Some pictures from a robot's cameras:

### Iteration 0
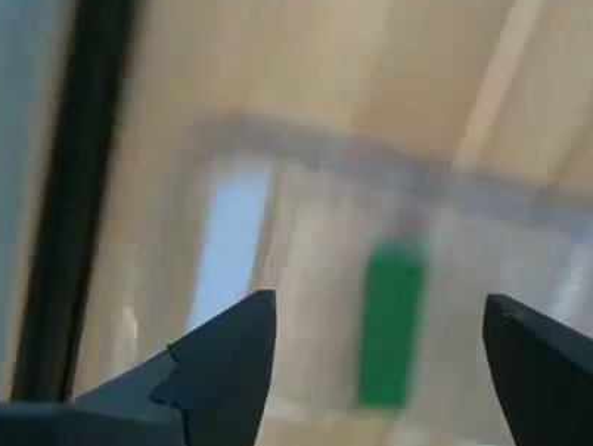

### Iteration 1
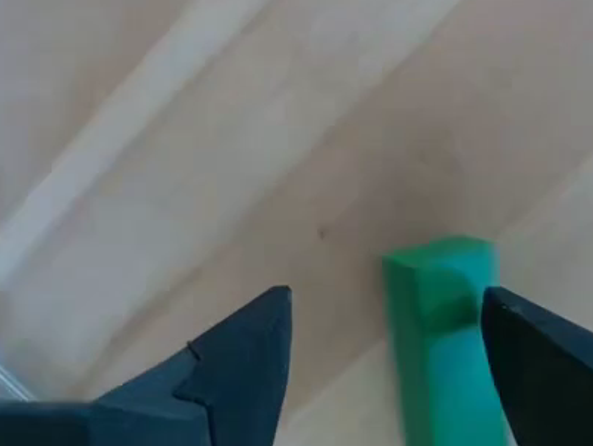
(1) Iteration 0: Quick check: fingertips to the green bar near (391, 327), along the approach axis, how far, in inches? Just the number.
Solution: 4.1
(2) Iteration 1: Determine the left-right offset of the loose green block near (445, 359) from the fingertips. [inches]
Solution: 0.6 right
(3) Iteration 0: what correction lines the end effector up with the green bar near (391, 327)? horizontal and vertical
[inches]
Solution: 0.6 right, 2.6 down
